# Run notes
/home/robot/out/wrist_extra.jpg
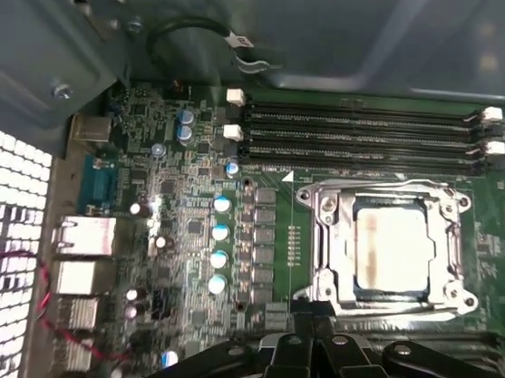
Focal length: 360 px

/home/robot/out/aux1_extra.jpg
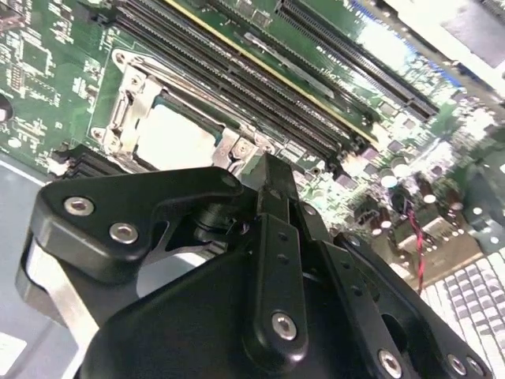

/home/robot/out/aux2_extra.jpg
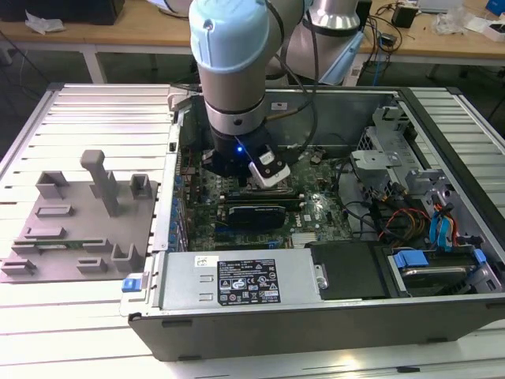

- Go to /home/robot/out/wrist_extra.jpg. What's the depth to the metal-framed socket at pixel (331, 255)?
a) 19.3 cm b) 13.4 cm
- a)
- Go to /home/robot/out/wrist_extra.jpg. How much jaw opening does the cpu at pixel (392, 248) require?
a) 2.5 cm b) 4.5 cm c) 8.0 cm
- b)
